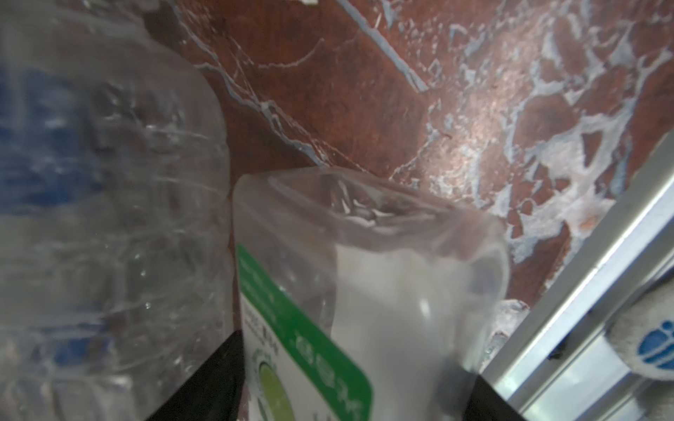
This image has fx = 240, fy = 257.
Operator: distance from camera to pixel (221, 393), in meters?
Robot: 0.075
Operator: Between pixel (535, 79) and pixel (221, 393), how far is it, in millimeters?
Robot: 134
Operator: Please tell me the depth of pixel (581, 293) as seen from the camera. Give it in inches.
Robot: 3.5
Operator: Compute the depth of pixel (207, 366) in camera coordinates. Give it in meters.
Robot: 0.073
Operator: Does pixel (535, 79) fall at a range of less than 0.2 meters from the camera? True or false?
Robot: True.
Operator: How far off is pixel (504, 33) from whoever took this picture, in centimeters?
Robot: 7.0
